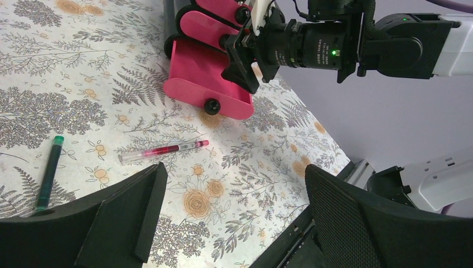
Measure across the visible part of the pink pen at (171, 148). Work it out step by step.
True span: about 14.0 cm
Endpoints: (119, 160), (207, 140)
Apparent span = sqrt((207 - 119)^2 + (160 - 140)^2) = 90 px
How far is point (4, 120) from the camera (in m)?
0.263
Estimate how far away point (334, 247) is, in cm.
10.2
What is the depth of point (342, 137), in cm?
74.3
